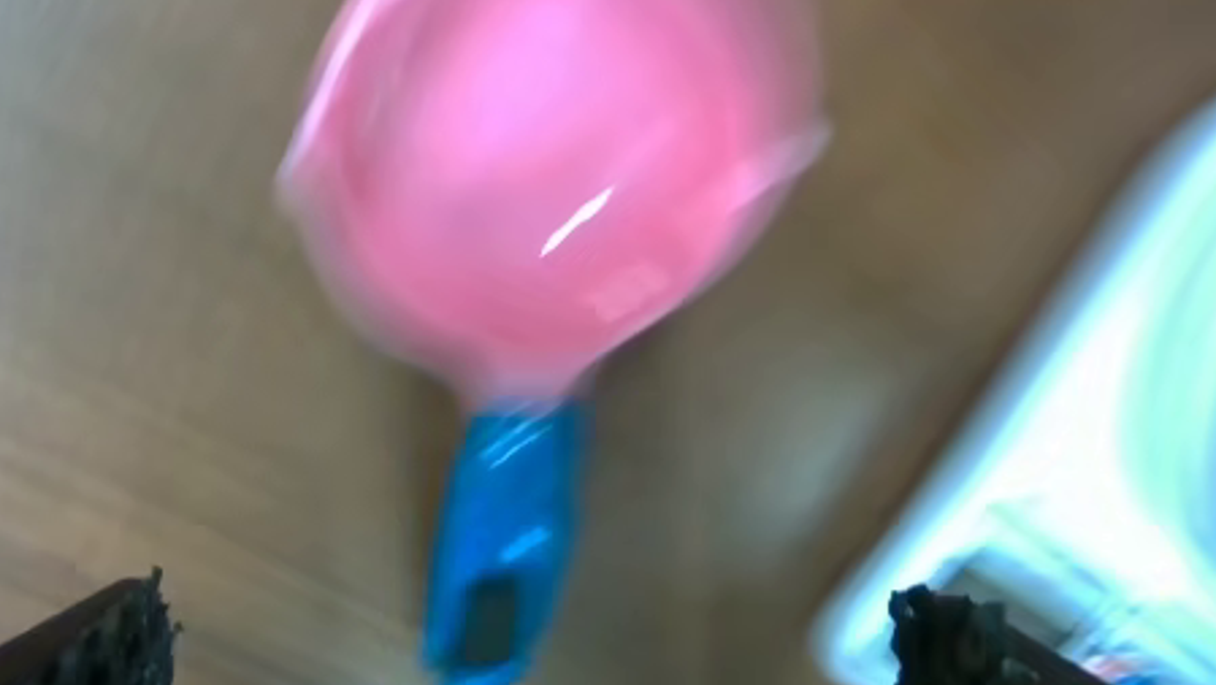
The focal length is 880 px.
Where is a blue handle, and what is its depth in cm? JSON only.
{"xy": [507, 523], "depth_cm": 16.8}
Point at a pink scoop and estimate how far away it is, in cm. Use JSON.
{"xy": [561, 128], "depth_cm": 16.3}
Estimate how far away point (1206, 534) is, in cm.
21.8
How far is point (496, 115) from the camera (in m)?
0.161
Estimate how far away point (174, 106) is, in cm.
15.3
